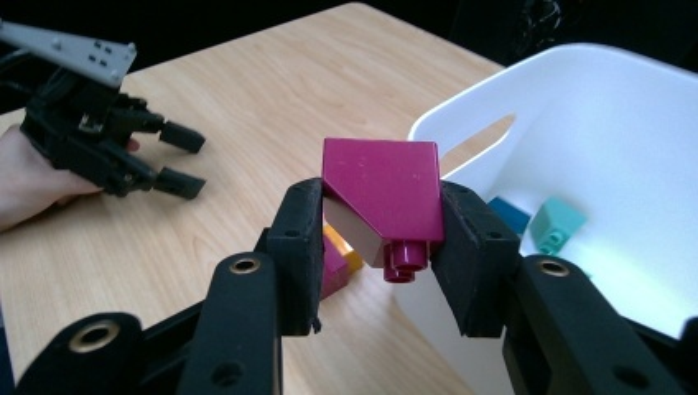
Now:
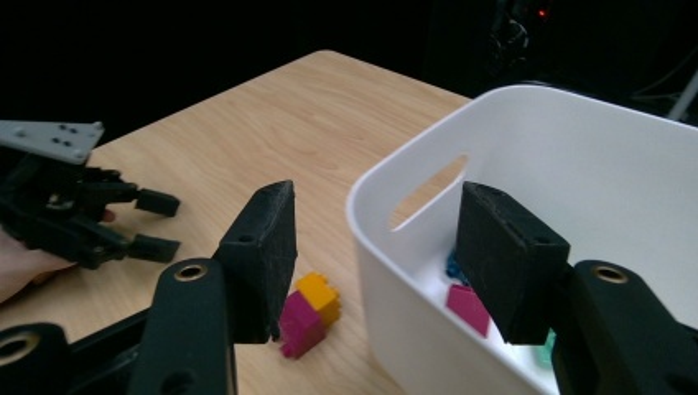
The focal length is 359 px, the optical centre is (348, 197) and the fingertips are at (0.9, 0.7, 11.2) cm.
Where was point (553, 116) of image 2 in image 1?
[613, 80]
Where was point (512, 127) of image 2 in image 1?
[565, 90]
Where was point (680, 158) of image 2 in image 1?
out of view
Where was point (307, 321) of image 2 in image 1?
[334, 264]
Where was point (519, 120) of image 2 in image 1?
[574, 80]
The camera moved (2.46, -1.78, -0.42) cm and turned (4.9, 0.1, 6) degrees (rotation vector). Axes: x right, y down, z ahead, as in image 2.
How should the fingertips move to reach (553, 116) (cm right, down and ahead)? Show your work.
Same point in image 1: (613, 80)
Lens distortion: small
Without the rotation = (613, 80) rotated by (-4.9, -0.1, -6) degrees = (593, 87)
Parallax in x = 593 - 553 = 40 px
Pixels from centre = 593 - 348 = 245 px
Depth = (focal length * move right - pixels from centre * move ahead) / parallax = (359 * 2.46 - 245 * (-0.42)) / 40 = (883.14 - (-102.9)) / 40 = 986.04 / 40 = 24.7 cm
Right of the camera ≈ 14.3 cm
Down from the camera ≈ -5.6 cm
Offset = (right, down, depth) - fingertips = (14.3, -5.6, 24.7) - (0.9, 0.7, 11.2) = (13.4, -6.3, 13.5) cm
Between the fingers? no
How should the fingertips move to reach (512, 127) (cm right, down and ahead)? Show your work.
Same point in image 1: (565, 90)
Lens distortion: small
Without the rotation = (565, 90) rotated by (-4.9, -0.1, -6) degrees = (549, 101)
Parallax in x = 549 - 512 = 37 px
Pixels from centre = 549 - 348 = 201 px
Depth = (focal length * move right - pixels from centre * move ahead) / parallax = (359 * 2.46 - 201 * (-0.42)) / 37 = (883.14 - (-84.42)) / 37 = 967.56 / 37 = 26.2 cm
Right of the camera = (x - centre x) * depth / focal length = (512 - 348) * 26.2 / 359 = 12.0 cm
Down from the camera = (y - centre y) * depth / focal length = (127 - 197) * 26.2 / 359 = -5.1 cm
Offset = (right, down, depth) - fingertips = (12.0, -5.1, 26.2) - (0.9, 0.7, 11.2) = (11.1, -5.8, 15.0) cm
Between the fingers? no
